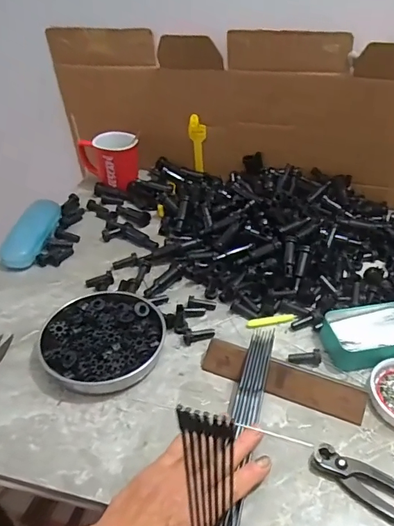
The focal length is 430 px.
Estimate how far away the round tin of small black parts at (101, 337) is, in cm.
50.9
